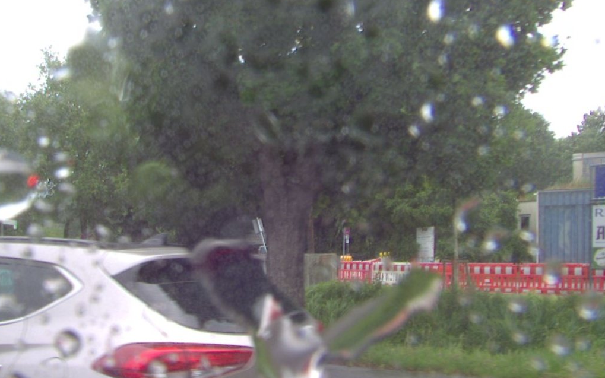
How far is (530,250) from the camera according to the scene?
35.1m

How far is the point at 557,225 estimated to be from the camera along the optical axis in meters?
29.0

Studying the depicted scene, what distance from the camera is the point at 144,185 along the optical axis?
46075 mm

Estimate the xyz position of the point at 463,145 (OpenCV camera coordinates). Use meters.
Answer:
(2.00, -0.51, 7.90)

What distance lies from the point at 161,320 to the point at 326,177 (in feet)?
21.8

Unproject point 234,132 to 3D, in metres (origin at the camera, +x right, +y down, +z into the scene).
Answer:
(-0.98, -0.77, 8.36)

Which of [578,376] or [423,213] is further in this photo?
[423,213]

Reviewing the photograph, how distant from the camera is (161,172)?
9.12m

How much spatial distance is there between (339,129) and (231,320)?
19.1 feet

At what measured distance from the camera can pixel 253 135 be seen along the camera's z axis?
8.51m

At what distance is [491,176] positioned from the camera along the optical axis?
15785mm

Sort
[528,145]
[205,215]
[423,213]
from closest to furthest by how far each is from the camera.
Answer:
[528,145], [423,213], [205,215]

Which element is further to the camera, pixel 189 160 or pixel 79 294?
pixel 189 160

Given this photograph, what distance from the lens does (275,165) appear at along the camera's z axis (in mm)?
8622

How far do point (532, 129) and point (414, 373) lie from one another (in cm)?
932

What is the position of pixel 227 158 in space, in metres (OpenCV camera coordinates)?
(-1.08, -0.43, 8.39)

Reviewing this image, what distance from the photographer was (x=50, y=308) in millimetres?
2391

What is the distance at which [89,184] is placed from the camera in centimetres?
4843

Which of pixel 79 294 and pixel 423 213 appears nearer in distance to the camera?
pixel 79 294

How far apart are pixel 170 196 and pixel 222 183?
3790cm

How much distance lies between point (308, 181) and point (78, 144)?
53.8 m

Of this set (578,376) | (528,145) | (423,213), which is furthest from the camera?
(423,213)

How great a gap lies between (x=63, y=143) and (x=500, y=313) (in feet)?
163
